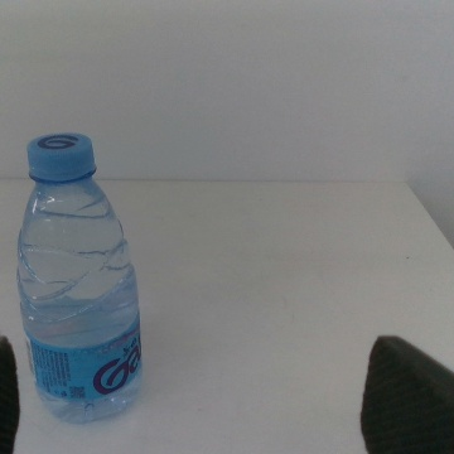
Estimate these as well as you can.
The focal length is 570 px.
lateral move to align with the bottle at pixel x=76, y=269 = left: 4.8 cm
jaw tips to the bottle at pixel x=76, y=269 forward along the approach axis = 15.8 cm
